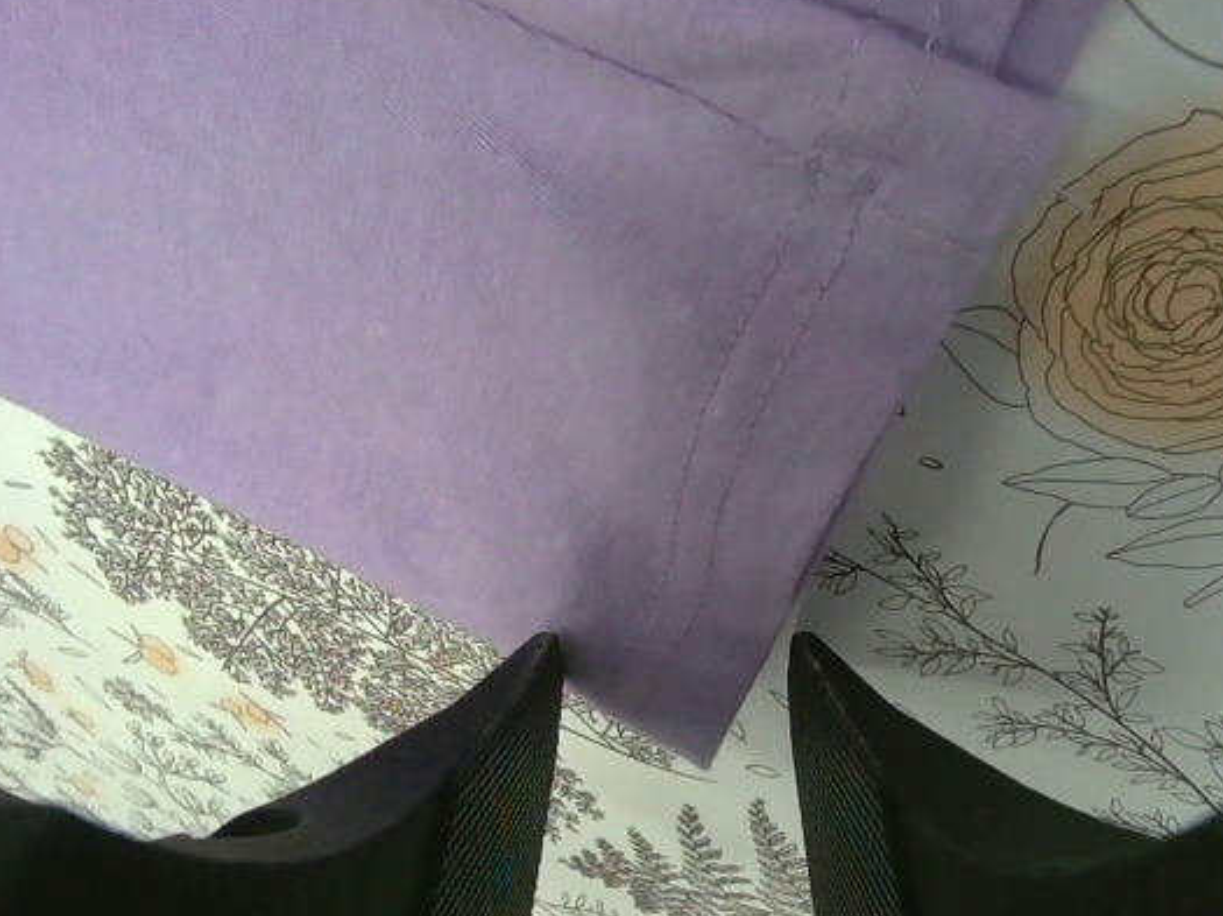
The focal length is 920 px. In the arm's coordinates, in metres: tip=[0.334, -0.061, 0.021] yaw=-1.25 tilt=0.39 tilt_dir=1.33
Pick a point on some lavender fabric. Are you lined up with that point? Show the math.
Lavender fabric: at (532, 285)
Where the gripper would land: (672, 652)
Gap right in the picture ~ -0.021 m
Gap up in the picture ~ 0.058 m
Picture right, in the arm's axes = (cos(yaw), sin(yaw)) = (cos(-1.25), sin(-1.25)) = (0.315, -0.949)
Picture up, in the arm's axes = (-sin(yaw), cos(yaw)) = (0.949, 0.315)
Move = gap right * picture right + gap up * picture up = -0.021 * (0.315, -0.949) + 0.058 * (0.949, 0.315) = (0.048, 0.038) m
Target = tip + move = (0.334, -0.061) + (0.048, 0.038) = (0.382, -0.023) m
Length of the move = sqrt(0.048**2 + 0.038**2) = 0.061 m
Lined up (within 0.02 m)? 0.061 >= 0.02, so no
